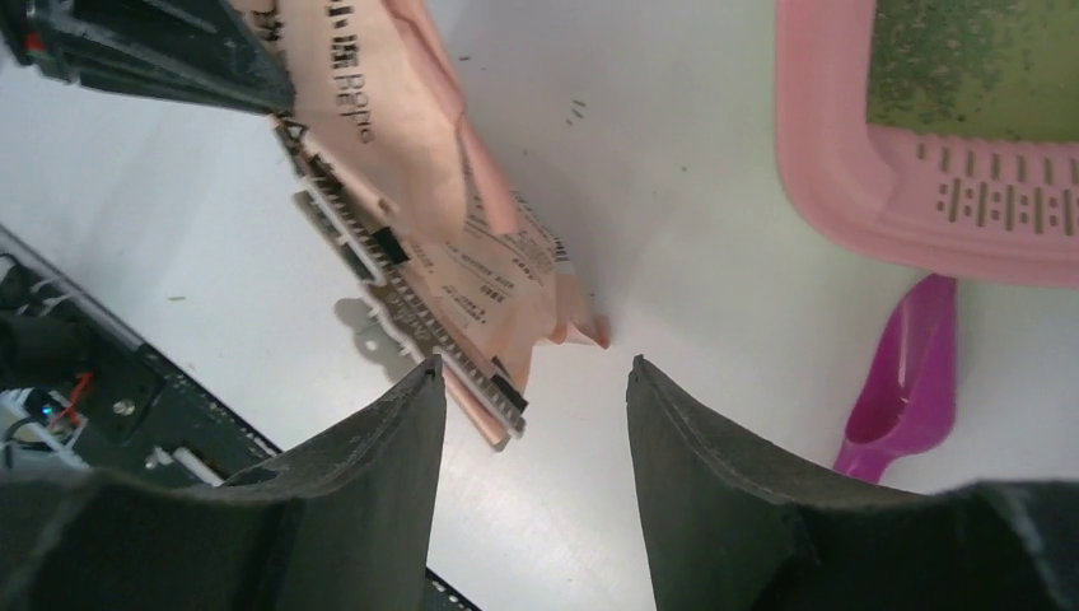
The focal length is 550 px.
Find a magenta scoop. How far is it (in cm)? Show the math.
Position in the image: (901, 420)
Edges: (872, 366), (955, 399)
Apparent size = √((955 - 872)² + (399 - 366)²) = 89 px
Actual size ≈ 5.3 cm
Distance = focal length × actual size / apparent size = 550 × 5.3 / 89 = 32.8 cm
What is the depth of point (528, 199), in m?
0.426
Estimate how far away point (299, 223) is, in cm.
46.4
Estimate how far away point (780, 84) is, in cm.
31.2
